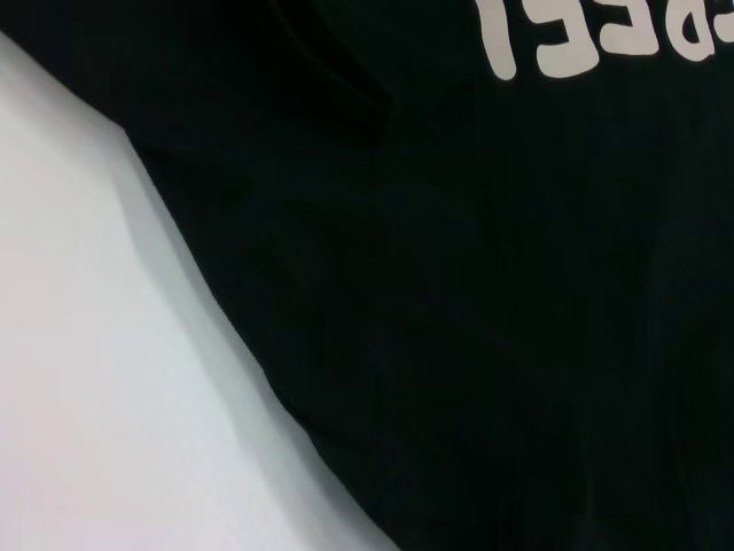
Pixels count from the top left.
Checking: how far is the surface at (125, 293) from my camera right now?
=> 18.3 centimeters
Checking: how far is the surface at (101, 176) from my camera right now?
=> 18.7 centimeters
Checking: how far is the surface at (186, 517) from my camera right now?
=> 17.7 centimeters
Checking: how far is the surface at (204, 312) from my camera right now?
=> 19.2 centimeters
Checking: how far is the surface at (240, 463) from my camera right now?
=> 18.6 centimeters
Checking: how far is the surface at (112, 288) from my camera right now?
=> 18.1 centimeters
